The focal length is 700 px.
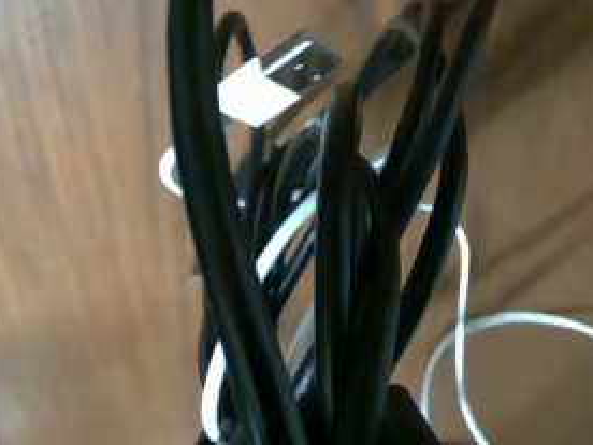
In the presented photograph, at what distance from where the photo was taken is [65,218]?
288 millimetres

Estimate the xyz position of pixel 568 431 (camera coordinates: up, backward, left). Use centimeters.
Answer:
(-12.3, -41.2, -16.1)

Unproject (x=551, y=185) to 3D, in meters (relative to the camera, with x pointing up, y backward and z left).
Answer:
(0.016, -0.298, -0.111)

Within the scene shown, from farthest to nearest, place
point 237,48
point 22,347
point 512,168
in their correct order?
point 22,347, point 512,168, point 237,48

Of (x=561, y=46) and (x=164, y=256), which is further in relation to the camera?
(x=164, y=256)

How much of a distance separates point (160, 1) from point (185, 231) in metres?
0.100

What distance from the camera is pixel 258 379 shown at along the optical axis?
2.95 inches

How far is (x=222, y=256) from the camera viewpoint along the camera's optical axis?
7.7 cm

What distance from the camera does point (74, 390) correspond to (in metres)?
0.351

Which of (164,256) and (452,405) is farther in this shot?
(452,405)

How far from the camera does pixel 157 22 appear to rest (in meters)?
0.240

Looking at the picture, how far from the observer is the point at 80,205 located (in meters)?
0.285

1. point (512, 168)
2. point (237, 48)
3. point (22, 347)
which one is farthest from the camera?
point (22, 347)

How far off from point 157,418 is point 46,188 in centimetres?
14.9

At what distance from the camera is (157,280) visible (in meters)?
0.313

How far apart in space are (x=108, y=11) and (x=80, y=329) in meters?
0.154

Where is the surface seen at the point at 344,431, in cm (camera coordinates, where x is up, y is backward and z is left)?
(-2.3, -7.8, -0.5)

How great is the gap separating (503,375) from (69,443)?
23.1cm

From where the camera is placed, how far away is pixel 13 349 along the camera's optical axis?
33.1 cm

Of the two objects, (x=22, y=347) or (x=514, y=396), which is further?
(x=514, y=396)

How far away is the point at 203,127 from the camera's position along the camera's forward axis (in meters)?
0.079

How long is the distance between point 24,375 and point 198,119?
29.9 cm
